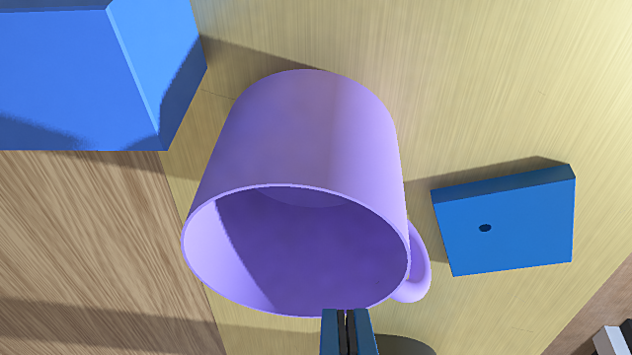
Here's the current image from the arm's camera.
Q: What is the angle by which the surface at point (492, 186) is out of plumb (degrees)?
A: 1
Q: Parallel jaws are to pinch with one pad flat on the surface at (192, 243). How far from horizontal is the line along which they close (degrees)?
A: 0
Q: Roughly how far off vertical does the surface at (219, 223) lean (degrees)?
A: 1
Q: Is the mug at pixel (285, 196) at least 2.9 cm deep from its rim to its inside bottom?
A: Yes.
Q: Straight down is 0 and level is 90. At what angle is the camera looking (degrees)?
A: 45
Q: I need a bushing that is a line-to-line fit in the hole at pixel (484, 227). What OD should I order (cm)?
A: 0.6
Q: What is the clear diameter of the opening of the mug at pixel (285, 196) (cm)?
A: 8.1
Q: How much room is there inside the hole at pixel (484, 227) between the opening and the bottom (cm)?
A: 0.4
